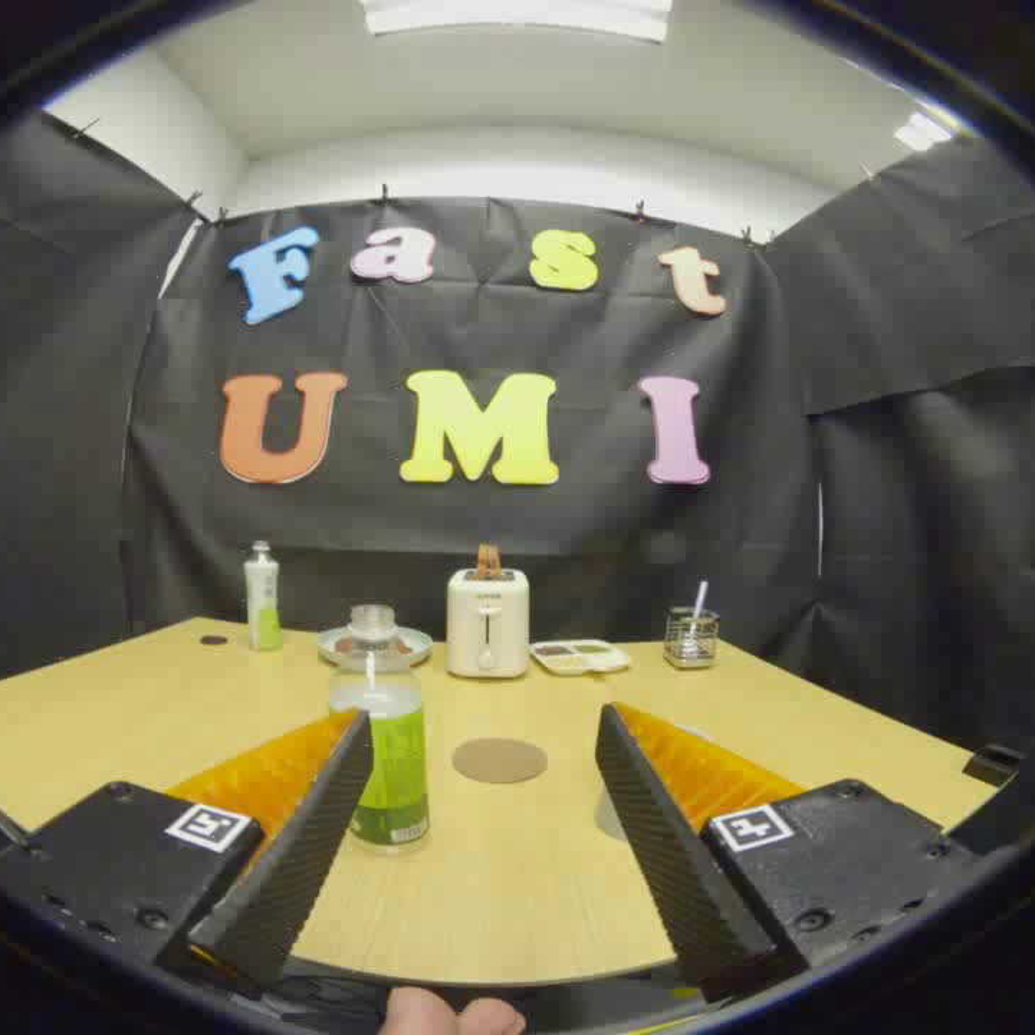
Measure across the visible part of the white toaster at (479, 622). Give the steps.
Actual size ≈ 12.2 cm
Edges: (447, 622), (528, 622)
Size in pixels = 528 - 447 = 81 px
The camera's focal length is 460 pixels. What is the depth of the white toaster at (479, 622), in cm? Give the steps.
Depth = focal length * actual size / size in pixels = 460 * 12.2 / 81 = 69.3 cm
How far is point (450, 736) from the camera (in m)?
0.454
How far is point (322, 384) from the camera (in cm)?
100.9
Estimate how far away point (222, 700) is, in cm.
47.3
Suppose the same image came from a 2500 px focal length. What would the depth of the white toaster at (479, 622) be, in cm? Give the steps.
Depth = focal length * actual size / size in pixels = 2500 * 12.2 / 81 = 376.5 cm
